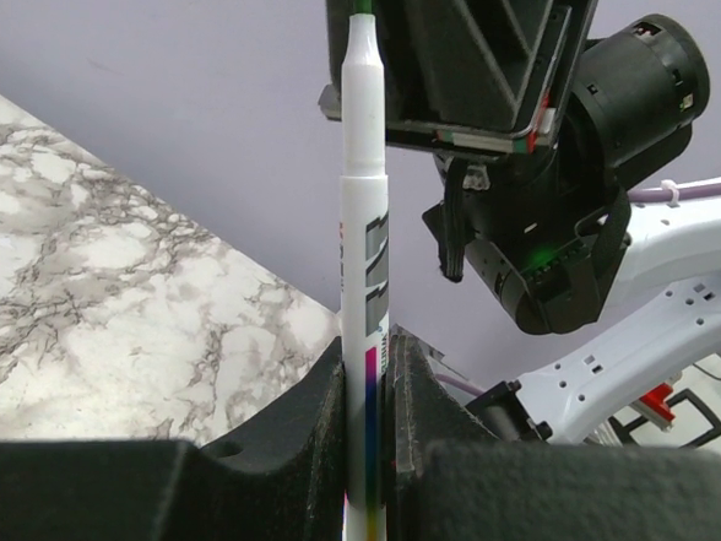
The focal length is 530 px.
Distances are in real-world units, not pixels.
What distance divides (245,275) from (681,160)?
0.560m

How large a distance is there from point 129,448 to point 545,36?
0.536 ft

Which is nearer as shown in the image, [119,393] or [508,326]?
[119,393]

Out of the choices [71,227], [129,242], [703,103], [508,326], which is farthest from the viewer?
[508,326]

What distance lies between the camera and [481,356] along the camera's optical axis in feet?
2.566

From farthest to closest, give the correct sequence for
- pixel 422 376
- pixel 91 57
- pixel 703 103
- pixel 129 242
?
pixel 91 57 > pixel 129 242 > pixel 703 103 > pixel 422 376

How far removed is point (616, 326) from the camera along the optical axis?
42.7 cm

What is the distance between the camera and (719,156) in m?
0.641

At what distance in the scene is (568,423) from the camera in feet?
1.339

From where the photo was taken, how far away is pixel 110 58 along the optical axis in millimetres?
625

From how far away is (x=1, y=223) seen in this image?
1.492 feet

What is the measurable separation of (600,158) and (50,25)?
0.623m

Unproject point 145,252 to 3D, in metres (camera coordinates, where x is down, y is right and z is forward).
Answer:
(-0.018, -0.214, 0.546)

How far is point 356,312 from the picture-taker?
110mm

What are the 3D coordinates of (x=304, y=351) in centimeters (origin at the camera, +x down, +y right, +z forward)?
(8.9, -6.0, 58.7)

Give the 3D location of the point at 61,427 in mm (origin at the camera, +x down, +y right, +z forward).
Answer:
(100, -189, 348)

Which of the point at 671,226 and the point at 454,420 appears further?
the point at 671,226

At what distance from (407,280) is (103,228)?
0.376m

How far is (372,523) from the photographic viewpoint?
11.4 centimetres

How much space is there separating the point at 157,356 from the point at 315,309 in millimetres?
255

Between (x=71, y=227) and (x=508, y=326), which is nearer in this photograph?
(x=71, y=227)

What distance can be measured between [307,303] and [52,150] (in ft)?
1.052

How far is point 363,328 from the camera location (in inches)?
4.35
